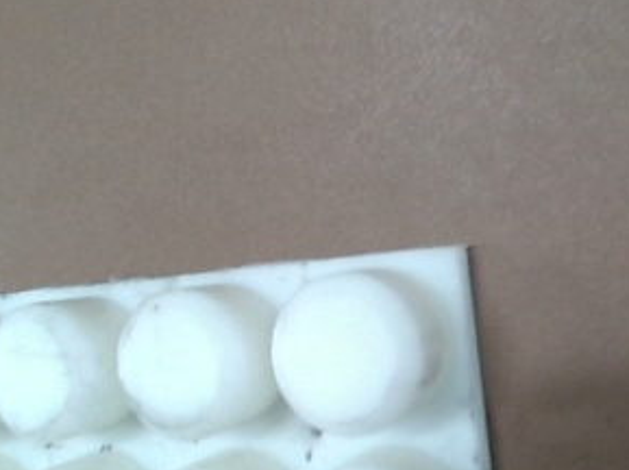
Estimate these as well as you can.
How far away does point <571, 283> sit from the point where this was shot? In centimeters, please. Approximately 14.5 cm.
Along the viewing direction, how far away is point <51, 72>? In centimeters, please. Approximately 19.8 cm.
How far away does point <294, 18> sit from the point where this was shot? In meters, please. Approximately 0.170 m.
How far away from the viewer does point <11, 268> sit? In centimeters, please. Approximately 20.2 cm.
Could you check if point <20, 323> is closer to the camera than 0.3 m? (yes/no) Yes.
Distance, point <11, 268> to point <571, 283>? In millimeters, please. Approximately 128 mm.
